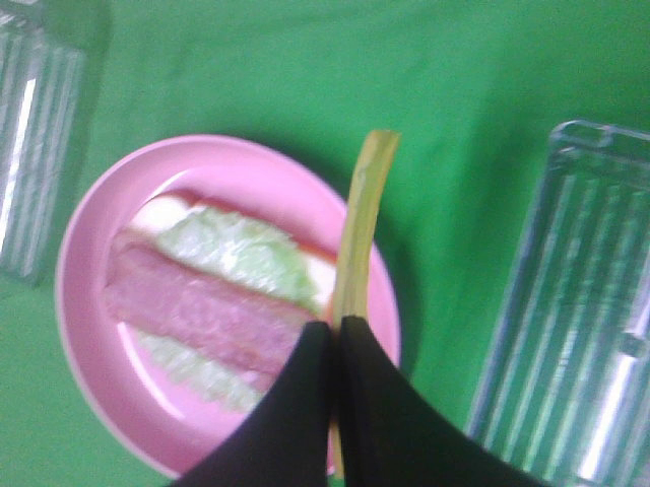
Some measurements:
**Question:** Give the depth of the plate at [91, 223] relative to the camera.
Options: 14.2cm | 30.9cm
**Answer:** 30.9cm

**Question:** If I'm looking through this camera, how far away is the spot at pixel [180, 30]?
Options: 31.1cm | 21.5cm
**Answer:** 31.1cm

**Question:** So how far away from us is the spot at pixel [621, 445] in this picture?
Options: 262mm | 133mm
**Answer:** 262mm

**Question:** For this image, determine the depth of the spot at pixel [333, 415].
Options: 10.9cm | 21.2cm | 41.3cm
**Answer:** 10.9cm

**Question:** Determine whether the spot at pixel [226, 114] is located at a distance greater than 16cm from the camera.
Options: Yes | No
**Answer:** Yes

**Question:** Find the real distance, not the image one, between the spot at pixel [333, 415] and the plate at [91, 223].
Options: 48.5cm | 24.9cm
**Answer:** 24.9cm

